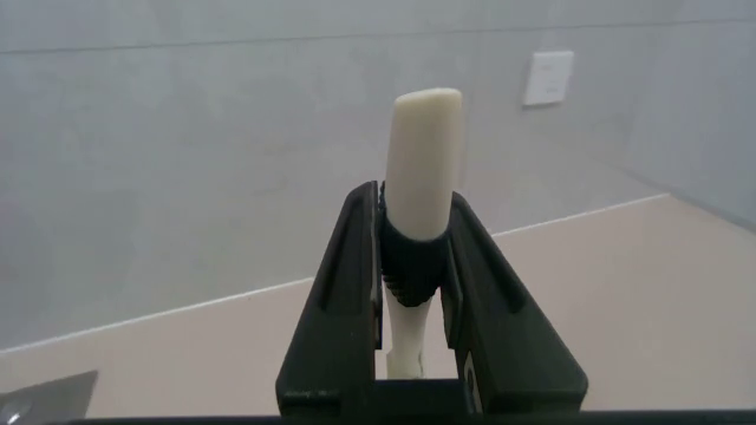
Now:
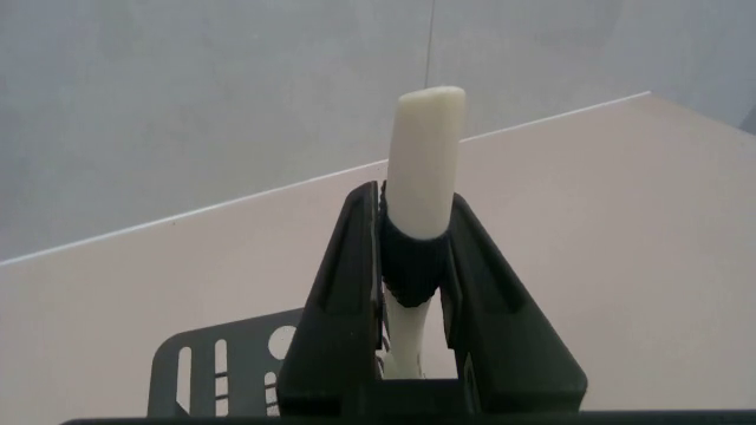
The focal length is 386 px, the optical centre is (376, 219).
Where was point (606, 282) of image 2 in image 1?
[627, 377]
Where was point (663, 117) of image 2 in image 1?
[683, 216]
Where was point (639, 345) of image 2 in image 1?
out of view
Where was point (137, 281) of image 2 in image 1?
[216, 349]
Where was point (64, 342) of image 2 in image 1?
[159, 398]
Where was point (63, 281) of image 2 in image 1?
[157, 344]
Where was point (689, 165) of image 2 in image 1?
[709, 265]
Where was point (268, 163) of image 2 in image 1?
[326, 250]
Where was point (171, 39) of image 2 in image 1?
[266, 158]
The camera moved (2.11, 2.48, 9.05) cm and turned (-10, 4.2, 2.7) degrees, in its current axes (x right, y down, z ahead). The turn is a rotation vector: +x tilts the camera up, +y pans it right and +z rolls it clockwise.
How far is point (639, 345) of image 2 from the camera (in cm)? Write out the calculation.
Match in image 1: out of view, so can't triangulate
Depth by eye: about 38.5 cm
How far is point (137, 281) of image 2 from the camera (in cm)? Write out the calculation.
Match in image 1: (216, 349)
Lens distortion: small
Corrected for the turn = (216, 349) rotated by (10, -4.2, -2.7) degrees = (194, 288)
Disparity in x = 194 - 137 = 57 px
Pixels from centre = 194 - 376 = -182 px
Depth = (focal length * move right - pixels from centre * move ahead) / disparity = (386 * 2.11 - (-182) * 9.05) / 57 = (814.46 - (-1647.1)) / 57 = 2461.56 / 57 = 43.2 cm
